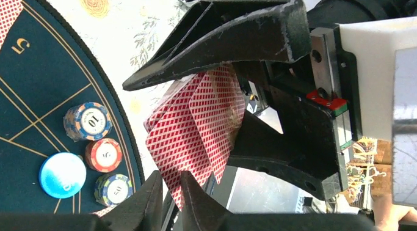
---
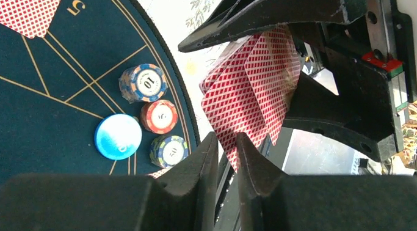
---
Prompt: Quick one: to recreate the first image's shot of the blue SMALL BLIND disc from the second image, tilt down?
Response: no

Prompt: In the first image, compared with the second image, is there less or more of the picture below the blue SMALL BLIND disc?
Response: less

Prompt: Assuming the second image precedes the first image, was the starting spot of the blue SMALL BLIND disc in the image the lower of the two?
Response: no

